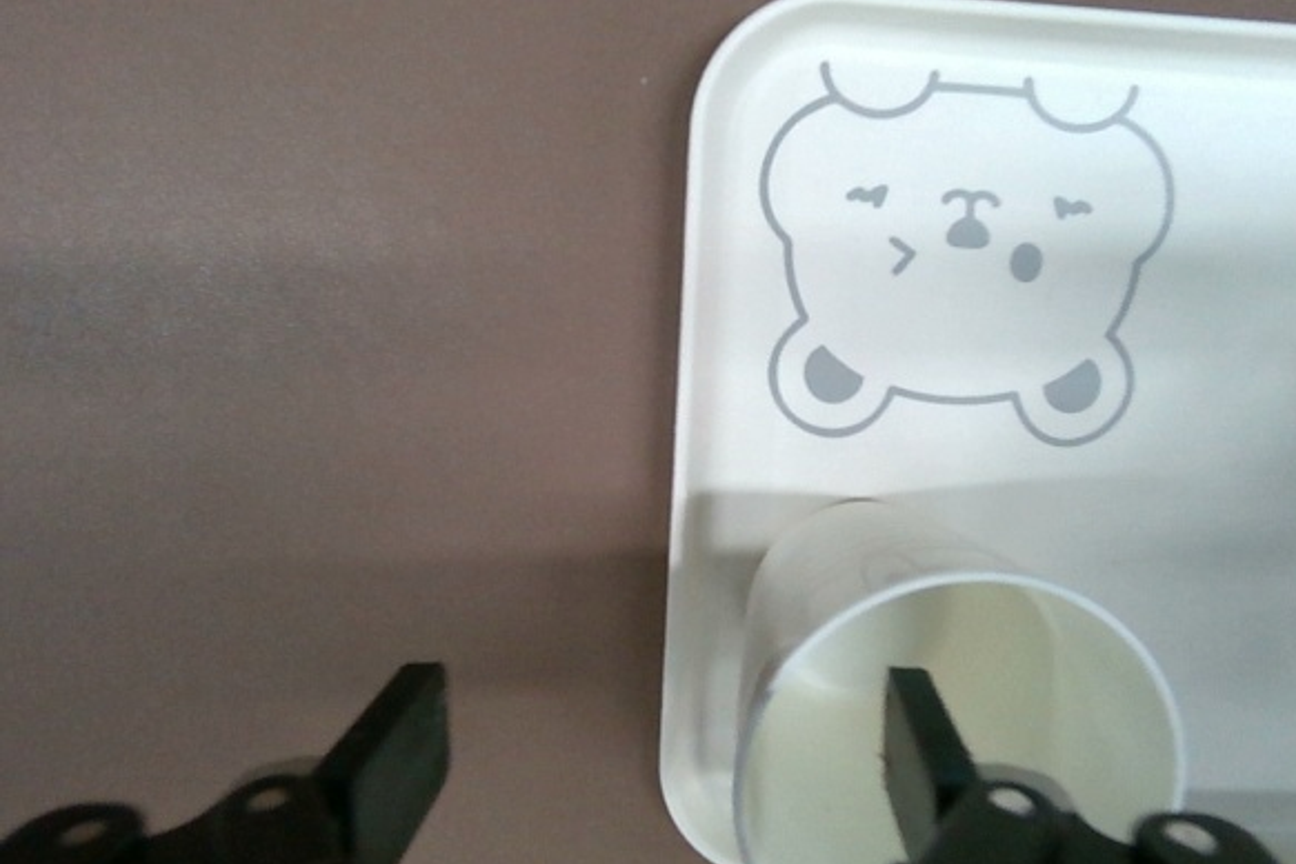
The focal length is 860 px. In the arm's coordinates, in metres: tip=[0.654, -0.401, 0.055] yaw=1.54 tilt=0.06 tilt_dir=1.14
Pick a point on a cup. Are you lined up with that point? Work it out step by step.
Cup: at (1059, 700)
Where the gripper would land: (665, 623)
Gap right in the image ≈ 0.079 m
Gap up in the image ≈ -0.001 m
Image right, in the arm's axes = (cos(yaw), sin(yaw)) = (cos(1.54), sin(1.54)) = (0.031, 1.000)
Image up, in the arm's axes = (-sin(yaw), cos(yaw)) = (-1.000, 0.031)
Move = gap right · image right + gap up · image up = 0.079 · (0.031, 1.000) + (-0.001) · (-1.000, 0.031) = (0.003, 0.079) m
Goal = tip + move = (0.654, -0.401) + (0.003, 0.079) = (0.657, -0.322) m
Length of the move = √(0.003² + 0.079²) = 0.079 m
Lined up (within 0.02 m)? 0.079 ≥ 0.02, so no
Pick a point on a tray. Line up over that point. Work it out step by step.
Tray: at (1059, 278)
Where the gripper would land: (665, 623)
Gap right in the image ≈ 0.100 m
Gap up in the image ≈ 0.084 m
Image right, in the arm's axes = (cos(yaw), sin(yaw)) = (cos(1.54), sin(1.54)) = (0.031, 1.000)
Image up, in the arm's axes = (-sin(yaw), cos(yaw)) = (-1.000, 0.031)
Move = gap right · image right + gap up · image up = 0.100 · (0.031, 1.000) + 0.084 · (-1.000, 0.031) = (-0.081, 0.103) m
Goal = tip + move = (0.654, -0.401) + (-0.081, 0.103) = (0.573, -0.298) m
Length of the move = √((-0.081)² + 0.103²) = 0.131 m
Lined up to begin with (within 0.02 m)? 0.131 ≥ 0.02, so no
